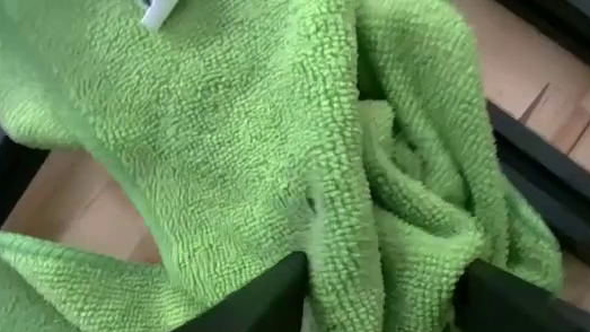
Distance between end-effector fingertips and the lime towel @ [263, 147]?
around 49 mm
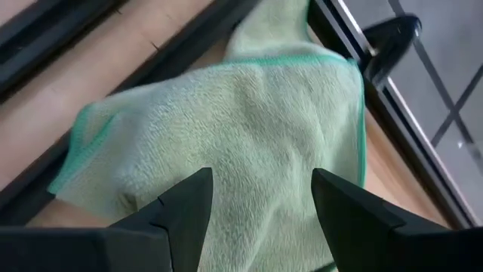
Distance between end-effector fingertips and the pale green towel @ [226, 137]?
around 41 mm
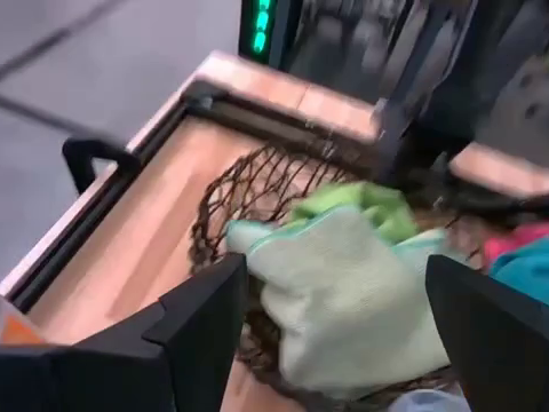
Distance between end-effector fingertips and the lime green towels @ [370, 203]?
around 313 mm
